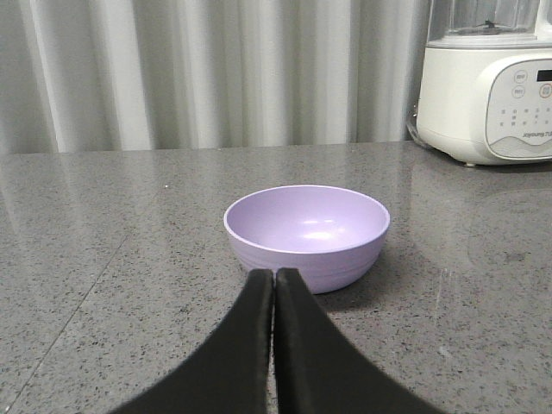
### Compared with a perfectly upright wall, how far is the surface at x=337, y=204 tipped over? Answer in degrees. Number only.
21

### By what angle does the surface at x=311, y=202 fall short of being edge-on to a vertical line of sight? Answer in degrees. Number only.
22

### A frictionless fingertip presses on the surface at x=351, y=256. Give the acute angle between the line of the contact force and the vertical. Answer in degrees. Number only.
76

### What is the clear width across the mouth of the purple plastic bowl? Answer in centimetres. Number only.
13

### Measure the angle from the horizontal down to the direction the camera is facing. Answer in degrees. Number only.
23

